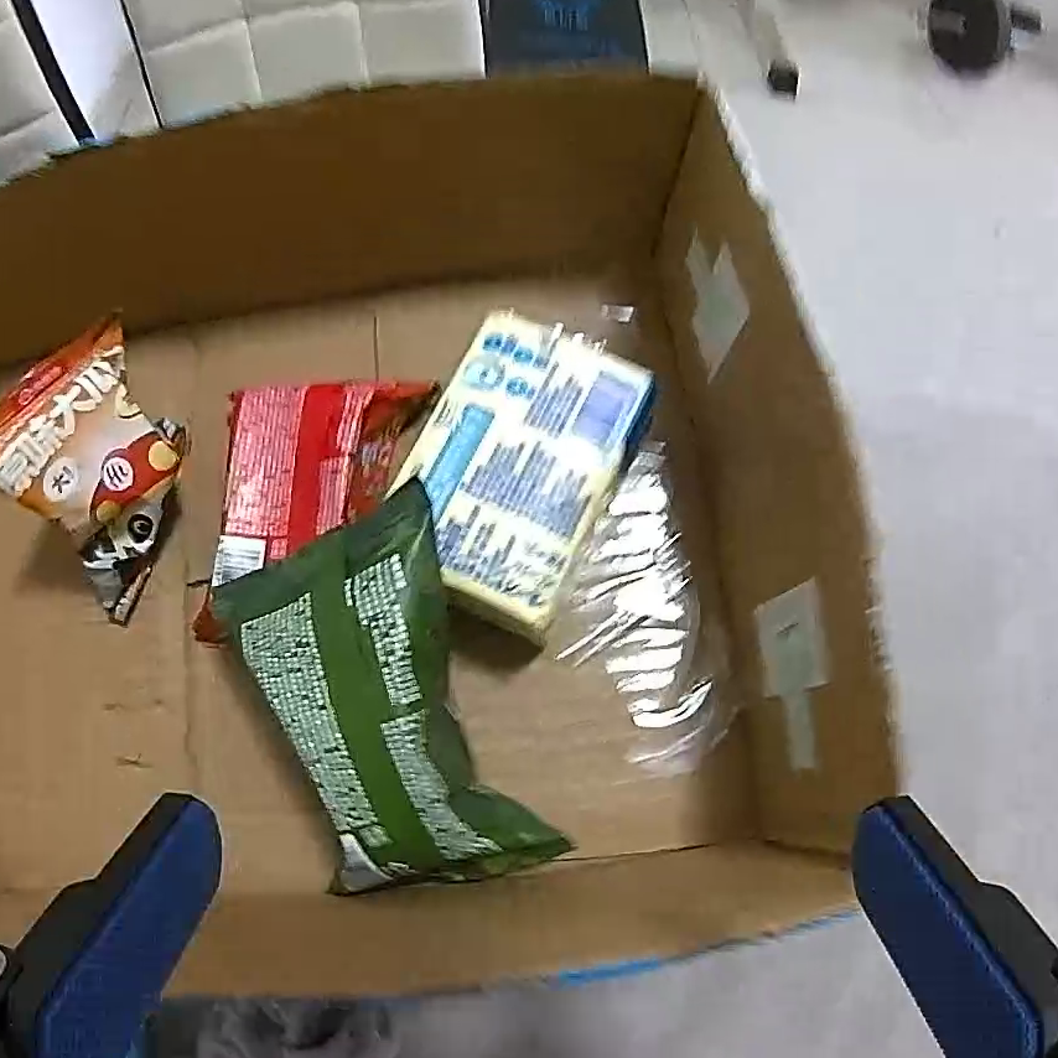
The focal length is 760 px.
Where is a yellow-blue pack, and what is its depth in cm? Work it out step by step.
Pixel: (534, 475)
Opposite edges: (452, 597), (581, 333)
Span in the image = sqrt((581 - 452)^2 + (597 - 333)^2) = 294 px
Physical span: about 9.3 cm
Distance = focal length * physical span / span in the image = 760 * 9.3 / 294 = 24.0 cm
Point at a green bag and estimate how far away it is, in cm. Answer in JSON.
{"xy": [379, 685], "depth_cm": 20.7}
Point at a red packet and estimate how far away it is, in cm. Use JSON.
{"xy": [305, 475], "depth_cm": 25.3}
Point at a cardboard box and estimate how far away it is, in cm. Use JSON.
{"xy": [825, 512], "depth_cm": 19.2}
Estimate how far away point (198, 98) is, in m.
0.744
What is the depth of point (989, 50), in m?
1.312
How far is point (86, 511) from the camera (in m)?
0.221
